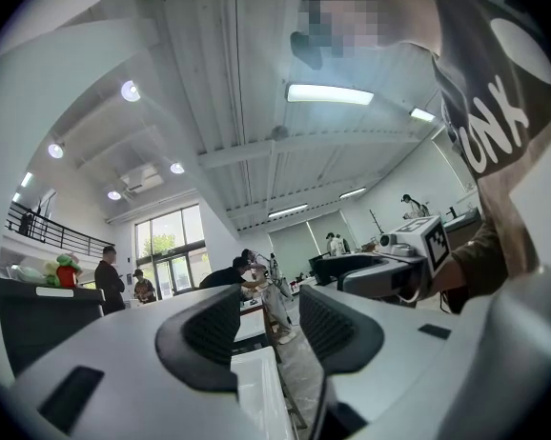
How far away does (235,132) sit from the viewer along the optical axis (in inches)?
62.50

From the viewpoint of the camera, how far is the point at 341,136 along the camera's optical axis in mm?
2120

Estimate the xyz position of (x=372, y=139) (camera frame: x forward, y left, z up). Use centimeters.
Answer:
(222.7, -184.5, 151.7)

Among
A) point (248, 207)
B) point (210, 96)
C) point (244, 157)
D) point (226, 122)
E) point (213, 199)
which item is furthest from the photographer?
point (248, 207)

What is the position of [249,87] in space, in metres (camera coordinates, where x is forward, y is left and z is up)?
(1.107, 0.252, 1.326)

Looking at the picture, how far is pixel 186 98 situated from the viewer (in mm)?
982

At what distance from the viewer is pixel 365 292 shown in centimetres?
11.9

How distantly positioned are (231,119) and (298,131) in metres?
0.994

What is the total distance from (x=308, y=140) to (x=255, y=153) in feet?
2.806

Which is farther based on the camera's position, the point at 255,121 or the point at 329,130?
the point at 329,130

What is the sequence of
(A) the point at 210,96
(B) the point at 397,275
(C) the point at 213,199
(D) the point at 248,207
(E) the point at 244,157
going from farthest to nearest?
(D) the point at 248,207 > (C) the point at 213,199 > (E) the point at 244,157 > (A) the point at 210,96 > (B) the point at 397,275

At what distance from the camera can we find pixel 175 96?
2.791 feet

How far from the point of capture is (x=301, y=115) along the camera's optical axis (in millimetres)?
1635

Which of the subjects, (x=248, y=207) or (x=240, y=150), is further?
(x=248, y=207)

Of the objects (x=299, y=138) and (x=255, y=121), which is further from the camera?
(x=299, y=138)

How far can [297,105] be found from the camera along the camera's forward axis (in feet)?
4.812

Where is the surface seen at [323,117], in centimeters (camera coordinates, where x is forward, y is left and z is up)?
(173.8, -69.5, 145.7)

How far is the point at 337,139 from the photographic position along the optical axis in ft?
6.846

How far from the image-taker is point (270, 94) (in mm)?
1250

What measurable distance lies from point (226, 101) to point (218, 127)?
32.8cm

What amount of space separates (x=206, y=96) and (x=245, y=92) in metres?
0.393

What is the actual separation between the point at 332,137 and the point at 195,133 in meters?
2.007

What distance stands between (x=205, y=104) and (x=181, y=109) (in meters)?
0.249
